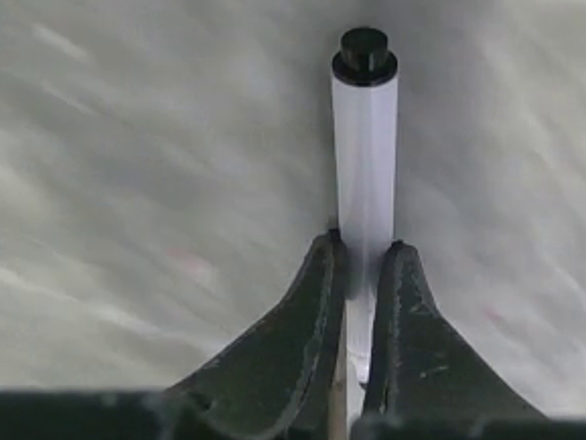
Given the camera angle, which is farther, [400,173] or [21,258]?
[21,258]

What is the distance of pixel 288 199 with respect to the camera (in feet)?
0.482

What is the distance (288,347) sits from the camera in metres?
0.095

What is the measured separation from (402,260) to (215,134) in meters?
0.038

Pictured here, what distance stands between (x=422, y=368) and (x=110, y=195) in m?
0.079

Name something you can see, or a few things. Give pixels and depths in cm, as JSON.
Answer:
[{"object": "thin white pen", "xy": [363, 151], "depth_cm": 12.6}]

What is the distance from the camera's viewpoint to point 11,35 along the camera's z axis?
122 millimetres

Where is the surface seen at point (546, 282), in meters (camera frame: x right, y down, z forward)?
(0.053, 0.013, 0.164)

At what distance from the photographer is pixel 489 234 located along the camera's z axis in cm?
15.3

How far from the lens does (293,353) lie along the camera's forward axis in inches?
3.67

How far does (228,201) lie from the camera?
0.148 meters

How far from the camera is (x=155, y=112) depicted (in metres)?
0.132

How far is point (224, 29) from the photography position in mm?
120

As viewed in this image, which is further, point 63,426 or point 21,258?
point 21,258

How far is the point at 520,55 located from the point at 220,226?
2.54 inches

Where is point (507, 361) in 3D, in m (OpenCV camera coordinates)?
(0.051, 0.034, 0.187)

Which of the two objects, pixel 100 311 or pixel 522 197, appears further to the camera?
pixel 100 311
